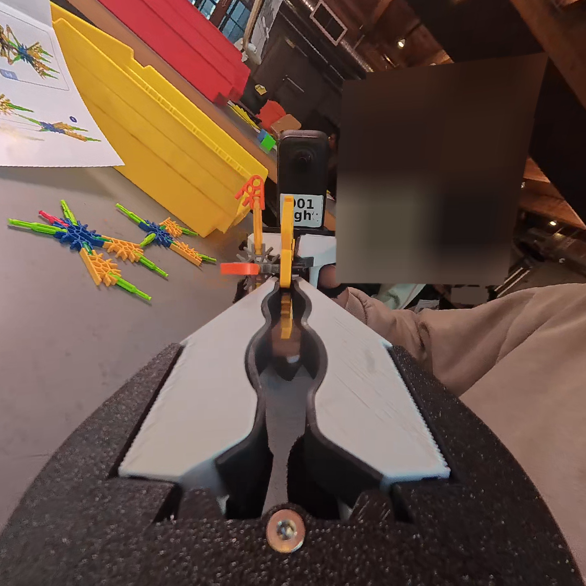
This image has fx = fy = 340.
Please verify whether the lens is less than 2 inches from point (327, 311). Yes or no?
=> no
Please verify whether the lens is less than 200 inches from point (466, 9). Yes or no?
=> yes
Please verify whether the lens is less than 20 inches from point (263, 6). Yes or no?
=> no
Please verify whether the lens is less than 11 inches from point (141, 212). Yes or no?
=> no
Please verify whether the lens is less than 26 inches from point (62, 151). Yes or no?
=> yes
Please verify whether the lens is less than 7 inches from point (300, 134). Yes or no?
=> no
